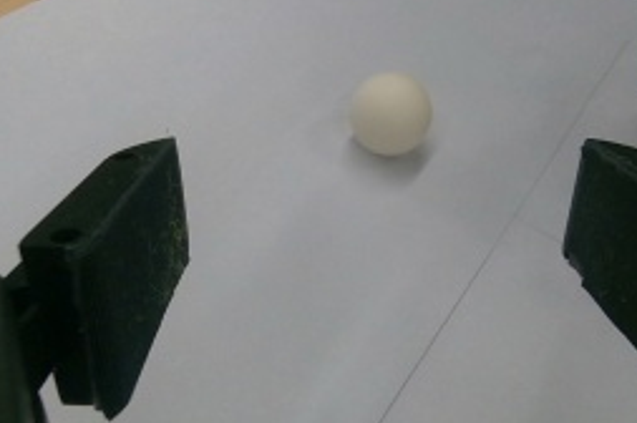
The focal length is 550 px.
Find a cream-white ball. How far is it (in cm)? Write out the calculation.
Position in the image: (391, 101)
Edges: (351, 114), (431, 114)
Size in the image = 431 − 351 = 80 px
Actual size ≈ 3.8 cm
Distance = focal length × actual size / size in the image = 550 × 3.8 / 80 = 26.1 cm
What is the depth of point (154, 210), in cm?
9.4
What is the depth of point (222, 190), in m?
0.254
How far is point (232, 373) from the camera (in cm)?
20.3
